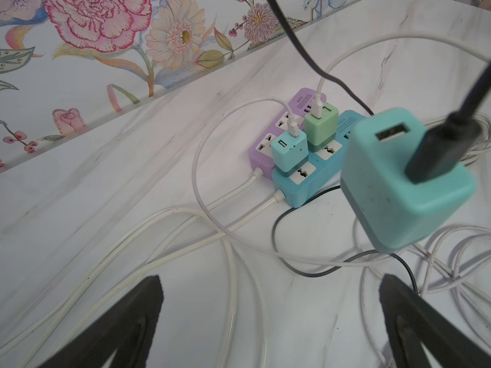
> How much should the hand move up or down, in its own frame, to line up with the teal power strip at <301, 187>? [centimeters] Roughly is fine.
The up/down move of the end effector in its own frame that lines it up with the teal power strip at <301, 187> is 6 cm down.
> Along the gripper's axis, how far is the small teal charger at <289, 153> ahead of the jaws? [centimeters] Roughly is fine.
That'd be 17 cm.
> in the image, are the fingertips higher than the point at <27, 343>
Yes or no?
Yes.
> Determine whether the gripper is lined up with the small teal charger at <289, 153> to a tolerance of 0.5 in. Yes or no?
No.
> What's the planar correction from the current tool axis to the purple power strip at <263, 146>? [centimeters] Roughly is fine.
To line the gripper up with the purple power strip at <263, 146> in its own frame, it should move 1 cm left and 4 cm down.
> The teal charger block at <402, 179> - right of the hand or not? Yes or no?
Yes.
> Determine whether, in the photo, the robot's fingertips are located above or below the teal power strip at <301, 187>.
The robot's fingertips appear below the teal power strip at <301, 187> in the photo.
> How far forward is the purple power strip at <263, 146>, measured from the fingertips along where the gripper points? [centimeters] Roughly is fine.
23 cm.
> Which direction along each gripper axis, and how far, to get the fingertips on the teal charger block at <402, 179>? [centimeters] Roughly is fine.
Go 5 cm right, 4 cm up and 2 cm forward.
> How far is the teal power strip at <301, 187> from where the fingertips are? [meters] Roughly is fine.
roughly 0.18 m
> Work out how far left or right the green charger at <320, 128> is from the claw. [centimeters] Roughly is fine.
Probably 6 cm right.
